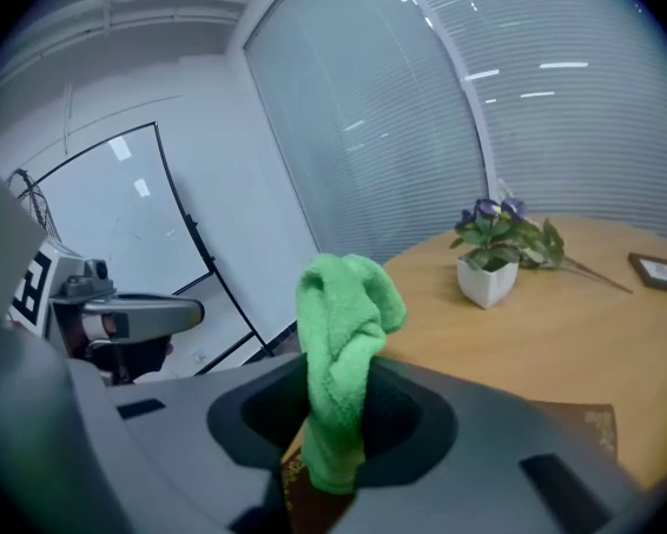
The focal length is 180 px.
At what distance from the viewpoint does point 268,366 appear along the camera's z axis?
0.273 feet

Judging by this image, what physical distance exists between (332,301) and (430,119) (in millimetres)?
766

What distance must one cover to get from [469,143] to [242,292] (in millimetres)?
1498

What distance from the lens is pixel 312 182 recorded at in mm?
1007

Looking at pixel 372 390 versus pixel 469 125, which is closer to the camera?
pixel 372 390

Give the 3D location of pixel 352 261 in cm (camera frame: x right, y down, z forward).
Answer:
(1.2, -0.4, 11.0)

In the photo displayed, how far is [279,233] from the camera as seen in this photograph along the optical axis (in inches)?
53.42

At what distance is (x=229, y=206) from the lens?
1095mm

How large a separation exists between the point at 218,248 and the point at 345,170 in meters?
0.945

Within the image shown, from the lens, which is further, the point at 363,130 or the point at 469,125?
the point at 363,130

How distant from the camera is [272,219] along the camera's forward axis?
131.1cm

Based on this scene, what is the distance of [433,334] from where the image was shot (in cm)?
21.1

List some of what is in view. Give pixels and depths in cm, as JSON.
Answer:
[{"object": "green cloth", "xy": [343, 354], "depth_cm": 8.9}]

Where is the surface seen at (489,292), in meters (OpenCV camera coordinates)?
(0.202, 0.034, 0.185)

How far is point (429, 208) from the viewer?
66.2 cm

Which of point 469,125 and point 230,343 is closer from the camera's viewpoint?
point 469,125

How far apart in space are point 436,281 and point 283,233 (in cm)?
125.9

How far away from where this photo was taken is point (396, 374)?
0.072 m
